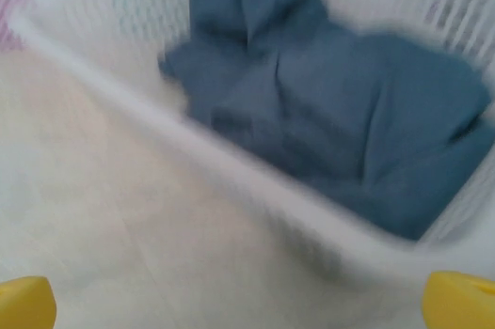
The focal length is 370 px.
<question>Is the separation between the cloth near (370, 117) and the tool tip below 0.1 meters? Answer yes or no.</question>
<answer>no</answer>
